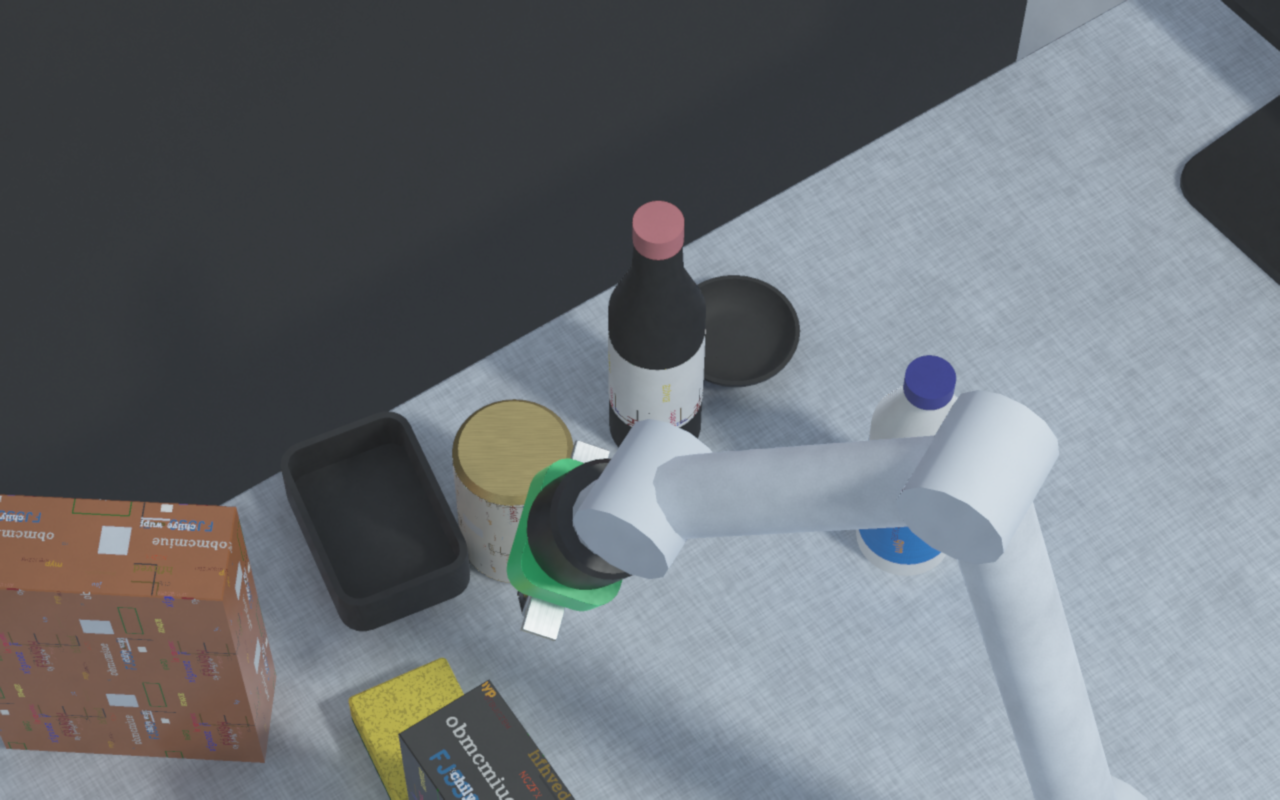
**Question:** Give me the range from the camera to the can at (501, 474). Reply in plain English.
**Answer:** The can at (501, 474) appears at a camera distance of 1.74 m.

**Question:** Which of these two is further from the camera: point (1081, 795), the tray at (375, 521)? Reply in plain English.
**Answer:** Of point (1081, 795) and the tray at (375, 521), the one farther from the camera is the tray at (375, 521).

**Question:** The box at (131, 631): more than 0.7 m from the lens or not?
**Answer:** yes

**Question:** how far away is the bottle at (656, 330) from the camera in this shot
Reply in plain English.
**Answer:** In this image, the depth of the bottle at (656, 330) is roughly 1.75 m.

